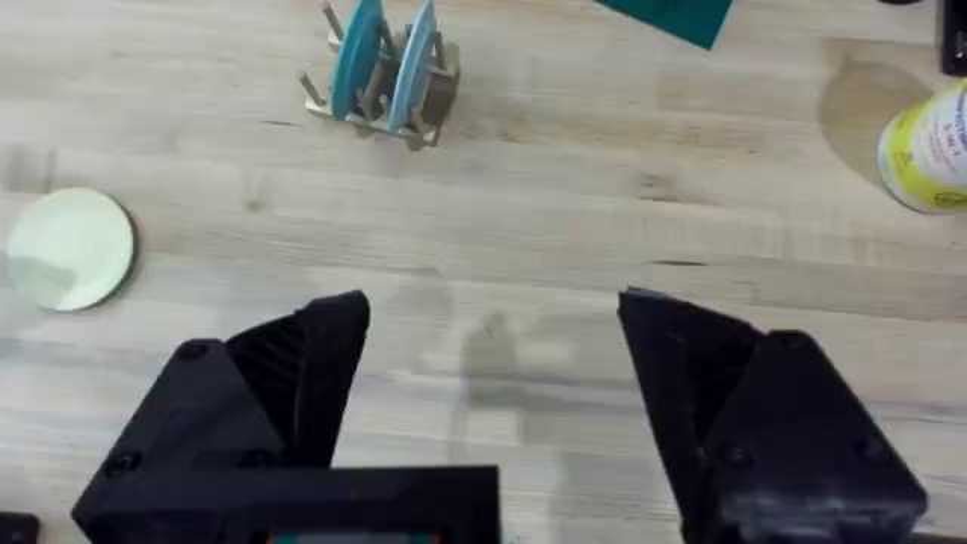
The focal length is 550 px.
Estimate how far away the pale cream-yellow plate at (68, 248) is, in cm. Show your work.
Actual size ≈ 11.7 cm
Edges: (72, 188), (72, 310)
Size in pixels = 310 - 188 = 122 px
Depth = focal length · actual size / size in pixels = 550 · 11.7 / 122 = 52.7 cm
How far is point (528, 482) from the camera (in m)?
0.489
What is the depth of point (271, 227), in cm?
52.1
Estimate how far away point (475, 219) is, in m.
0.521
